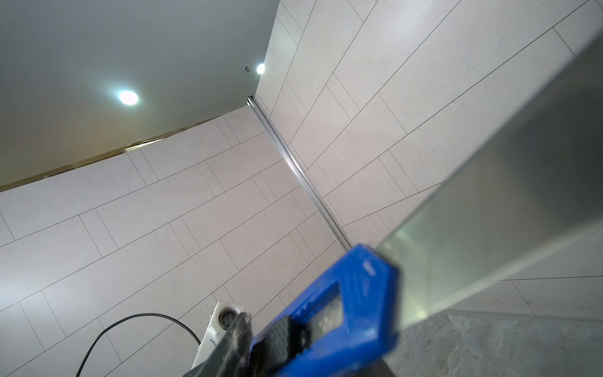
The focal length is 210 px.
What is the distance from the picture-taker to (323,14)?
1.644ft

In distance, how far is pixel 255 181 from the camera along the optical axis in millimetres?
793

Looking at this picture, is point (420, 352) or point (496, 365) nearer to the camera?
point (496, 365)

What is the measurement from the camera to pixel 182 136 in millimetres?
742

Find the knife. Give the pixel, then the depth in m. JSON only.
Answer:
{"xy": [345, 303], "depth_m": 0.052}

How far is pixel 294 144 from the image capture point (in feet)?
2.640

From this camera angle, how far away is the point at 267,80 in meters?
0.756

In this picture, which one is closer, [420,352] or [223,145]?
[420,352]

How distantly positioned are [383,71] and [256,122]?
52.7cm

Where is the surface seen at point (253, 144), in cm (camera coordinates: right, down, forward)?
(-14.6, -21.4, 83.2)

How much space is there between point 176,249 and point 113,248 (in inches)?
6.05

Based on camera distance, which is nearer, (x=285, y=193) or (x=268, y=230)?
(x=268, y=230)

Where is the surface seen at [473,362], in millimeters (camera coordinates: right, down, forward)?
(393, 316, 450)

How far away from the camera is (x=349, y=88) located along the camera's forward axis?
1.776ft

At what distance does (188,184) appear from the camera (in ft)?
2.311

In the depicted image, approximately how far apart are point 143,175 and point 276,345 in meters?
0.756

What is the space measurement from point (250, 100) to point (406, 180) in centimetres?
65.0

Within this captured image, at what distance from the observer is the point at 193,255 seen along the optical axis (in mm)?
647
